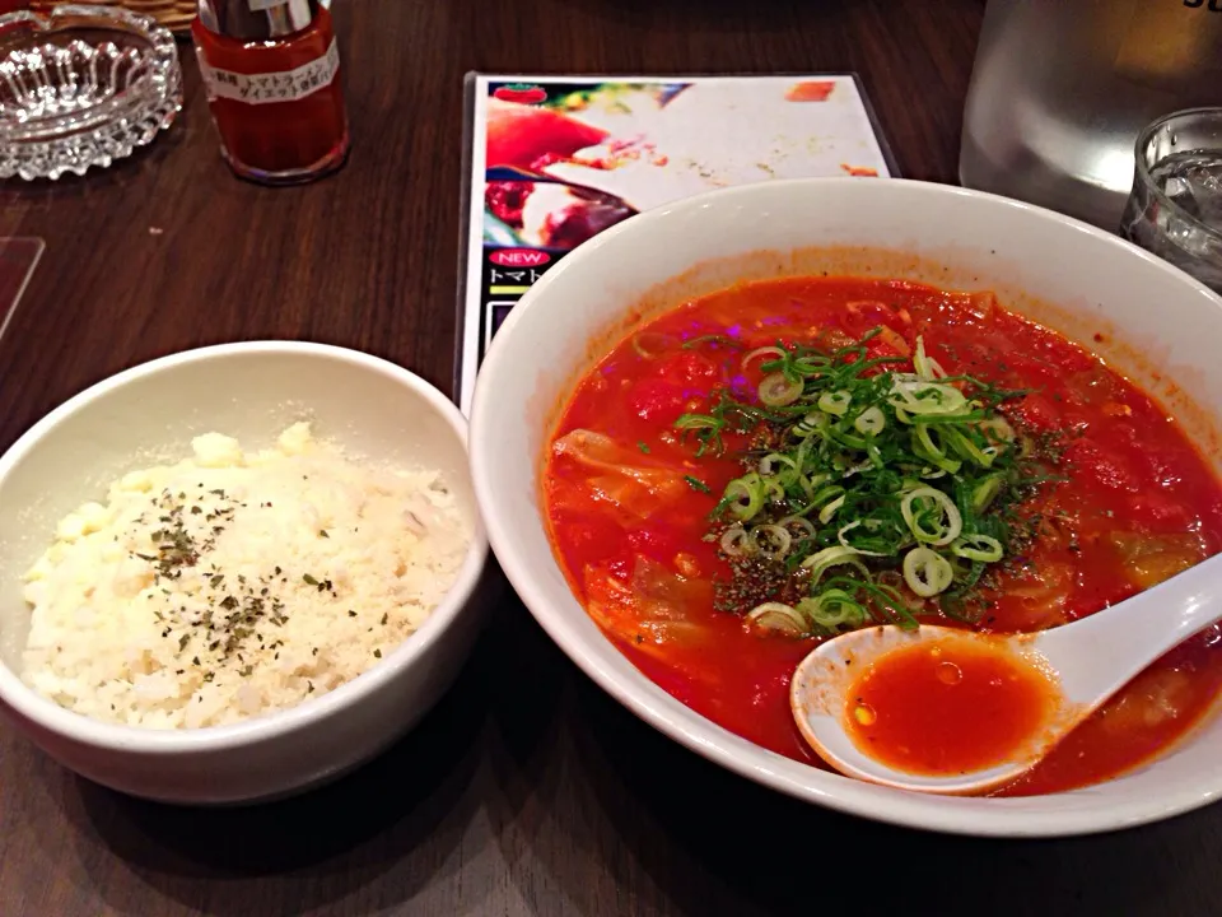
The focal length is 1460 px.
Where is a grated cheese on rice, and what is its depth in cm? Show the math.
Position in the image: (236, 583)
Edges: (26, 648), (461, 518)
Apparent span = sqrt((461 - 26)**2 + (648 - 518)**2) = 454 px
True span ~ 11.1 cm
Distance = focal length * true span / apparent span = 1460 * 11.1 / 454 = 35.7 cm
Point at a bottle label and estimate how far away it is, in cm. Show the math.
Position in the image: (273, 80)
Edges: (208, 88), (339, 70)
Apparent span = sqrt((339 - 208)**2 + (88 - 70)**2) = 132 px
True span ~ 4.4 cm
Distance = focal length * true span / apparent span = 1460 * 4.4 / 132 = 48.7 cm
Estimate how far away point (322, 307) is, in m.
0.48
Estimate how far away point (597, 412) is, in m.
0.40
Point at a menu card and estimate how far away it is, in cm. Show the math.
Position in the image: (628, 166)
Edges: (467, 219), (861, 89)
Apparent span = sqrt((861 - 467)**2 + (219 - 89)**2) = 415 px
True span ~ 15.3 cm
Distance = focal length * true span / apparent span = 1460 * 15.3 / 415 = 53.8 cm
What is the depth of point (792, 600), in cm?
35.3
